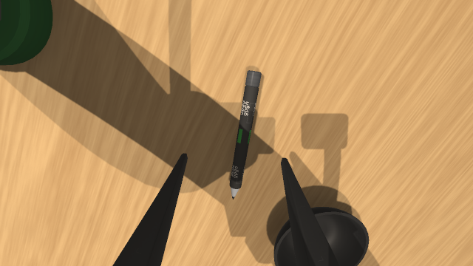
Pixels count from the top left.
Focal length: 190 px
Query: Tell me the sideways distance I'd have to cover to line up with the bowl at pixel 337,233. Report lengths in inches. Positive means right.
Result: 4.6
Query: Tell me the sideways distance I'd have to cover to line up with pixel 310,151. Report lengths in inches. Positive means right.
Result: 2.9
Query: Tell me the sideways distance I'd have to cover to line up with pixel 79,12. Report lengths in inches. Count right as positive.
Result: -4.5
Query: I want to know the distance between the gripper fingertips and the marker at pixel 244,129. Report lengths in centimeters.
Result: 3.3
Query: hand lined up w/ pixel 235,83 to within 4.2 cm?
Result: Yes
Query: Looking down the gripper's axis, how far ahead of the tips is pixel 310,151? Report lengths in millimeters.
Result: 37
